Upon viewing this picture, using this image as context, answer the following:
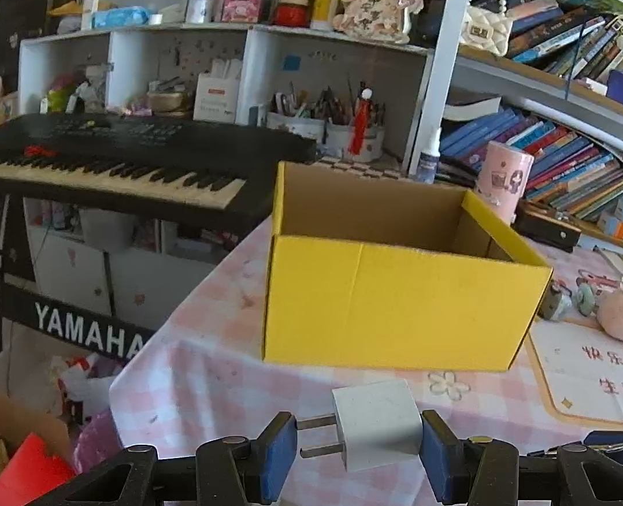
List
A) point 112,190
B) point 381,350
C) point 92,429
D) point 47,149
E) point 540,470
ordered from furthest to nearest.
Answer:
1. point 47,149
2. point 92,429
3. point 112,190
4. point 381,350
5. point 540,470

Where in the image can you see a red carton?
(6, 467)

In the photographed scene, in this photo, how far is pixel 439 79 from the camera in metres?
0.749

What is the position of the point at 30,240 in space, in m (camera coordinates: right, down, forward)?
(-0.957, -0.080, 1.244)

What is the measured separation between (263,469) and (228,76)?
99.8cm

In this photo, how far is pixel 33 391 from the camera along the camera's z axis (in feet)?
3.390

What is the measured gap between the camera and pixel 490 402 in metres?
0.335

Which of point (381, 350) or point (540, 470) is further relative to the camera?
point (381, 350)

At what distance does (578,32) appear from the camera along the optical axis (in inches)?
26.21

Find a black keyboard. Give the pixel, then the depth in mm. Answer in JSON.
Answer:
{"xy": [115, 167], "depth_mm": 751}

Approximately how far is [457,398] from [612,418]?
6.86 inches

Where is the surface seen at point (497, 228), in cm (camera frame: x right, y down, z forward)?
(19.2, -3.0, 42.2)

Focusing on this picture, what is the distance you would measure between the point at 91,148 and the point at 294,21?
49.3cm

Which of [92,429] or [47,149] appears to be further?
[47,149]

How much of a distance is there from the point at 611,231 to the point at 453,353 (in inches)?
27.37

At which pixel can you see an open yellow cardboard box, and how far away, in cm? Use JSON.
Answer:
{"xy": [393, 288], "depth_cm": 32.4}

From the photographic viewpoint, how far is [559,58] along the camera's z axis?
2.429ft

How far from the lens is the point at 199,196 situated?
658mm

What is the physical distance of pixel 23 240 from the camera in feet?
5.011

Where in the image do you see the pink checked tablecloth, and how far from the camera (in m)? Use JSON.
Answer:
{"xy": [219, 357], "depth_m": 0.360}

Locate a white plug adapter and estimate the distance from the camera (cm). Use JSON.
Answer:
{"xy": [378, 424], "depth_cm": 12.7}

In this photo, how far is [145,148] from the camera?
789 mm
